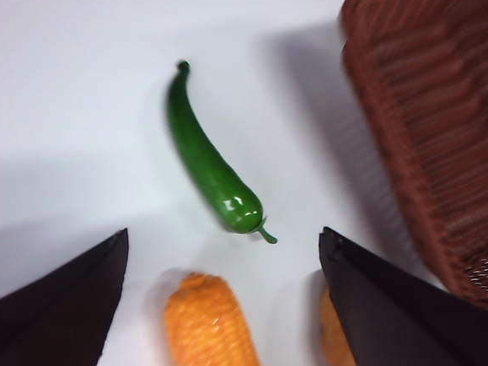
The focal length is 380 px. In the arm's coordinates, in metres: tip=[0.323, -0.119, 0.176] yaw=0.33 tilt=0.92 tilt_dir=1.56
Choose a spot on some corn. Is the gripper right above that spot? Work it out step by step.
Corn: at (206, 325)
Where the gripper would land: (133, 305)
Offset right in the image ≈ 0.032 m
Offset up in the image ≈ -0.016 m
Image right, in the arm's axes = (cos(yaw), sin(yaw)) = (cos(0.33), sin(0.33)) = (0.946, 0.324)
Image up, in the arm's axes = (-sin(yaw), cos(yaw)) = (-0.324, 0.946)
Move = offset right · image right + offset up · image up = 0.032 · (0.946, 0.324) + (-0.016) · (-0.324, 0.946) = (0.035, -0.005) m
New position = tip + move = (0.323, -0.119) + (0.035, -0.005) = (0.358, -0.124) m
Distance to move = √(0.035² + (-0.005)²) = 0.035 m
Lined up (within 0.02 m)? 0.035 ≥ 0.02, so no
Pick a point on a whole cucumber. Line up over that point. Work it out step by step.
Whole cucumber: at (211, 164)
Where the gripper would land: (133, 305)
Offset right in the image ≈ 0.043 m
Offset up in the image ≈ 0.098 m
Image right, in the arm's axes = (cos(yaw), sin(yaw)) = (cos(0.33), sin(0.33)) = (0.946, 0.324)
Image up, in the arm's axes = (-sin(yaw), cos(yaw)) = (-0.324, 0.946)
Move = offset right · image right + offset up · image up = 0.043 · (0.946, 0.324) + 0.098 · (-0.324, 0.946) = (0.009, 0.107) m
New position = tip + move = (0.323, -0.119) + (0.009, 0.107) = (0.332, -0.012) m
Distance to move = √(0.009² + 0.107²) = 0.107 m
Lined up to begin with (within 0.02 m)? 0.107 ≥ 0.02, so no
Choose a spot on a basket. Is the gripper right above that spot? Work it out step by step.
Basket: at (429, 122)
Where the gripper would land: (133, 305)
Offset right in the image ≈ 0.253 m
Offset up in the image ≈ 0.169 m
Image right, in the arm's axes = (cos(yaw), sin(yaw)) = (cos(0.33), sin(0.33)) = (0.946, 0.324)
Image up, in the arm's axes = (-sin(yaw), cos(yaw)) = (-0.324, 0.946)
Move = offset right · image right + offset up · image up = 0.253 · (0.946, 0.324) + 0.169 · (-0.324, 0.946) = (0.185, 0.242) m
New position = tip + move = (0.323, -0.119) + (0.185, 0.242) = (0.508, 0.123) m
Distance to move = √(0.185² + 0.242²) = 0.305 m
Lined up (within 0.02 m)? 0.305 ≥ 0.02, so no
